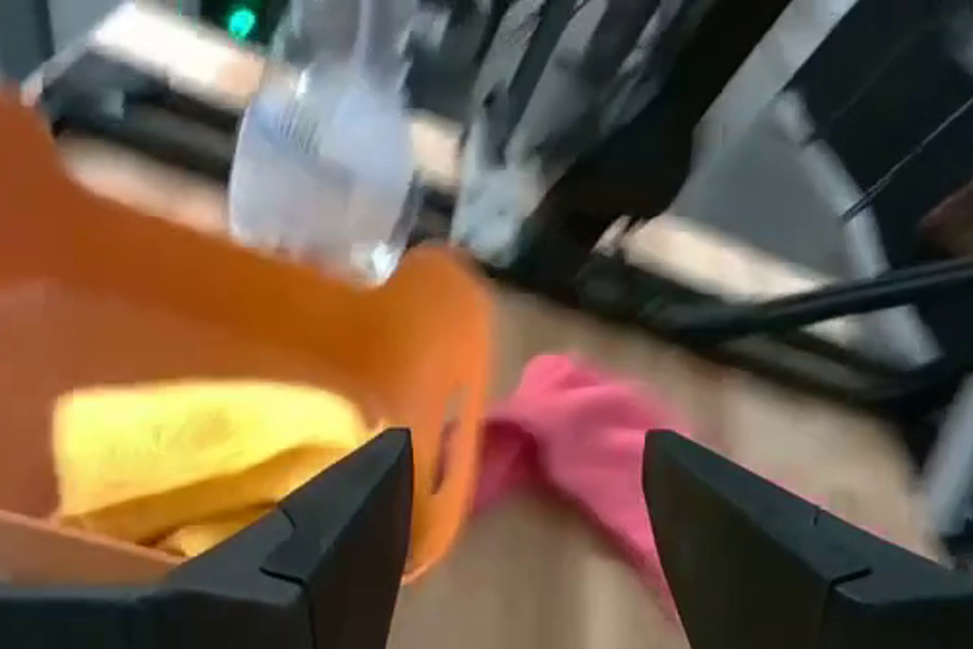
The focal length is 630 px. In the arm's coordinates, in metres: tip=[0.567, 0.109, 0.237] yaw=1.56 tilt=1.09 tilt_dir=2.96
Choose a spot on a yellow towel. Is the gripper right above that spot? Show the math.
Yellow towel: pixel (195, 449)
Going straight down, the gripper lands: below the image
Error right in the image: about -0.082 m
Error up in the image: about 0.081 m
Image right, in the arm's axes = (cos(yaw), sin(yaw)) = (cos(1.56), sin(1.56)) = (0.011, 1.000)
Image up, in the arm's axes = (-sin(yaw), cos(yaw)) = (-1.000, 0.011)
Move = error right * image right + error up * image up = -0.082 * (0.011, 1.000) + 0.081 * (-1.000, 0.011) = (-0.082, -0.081) m
Target = tip + move = (0.567, 0.109) + (-0.082, -0.081) = (0.485, 0.028) m
Length of the move = sqrt((-0.082)^2 + (-0.081)^2) = 0.115 m
Lined up (within 0.02 m)? 0.115 >= 0.02, so no
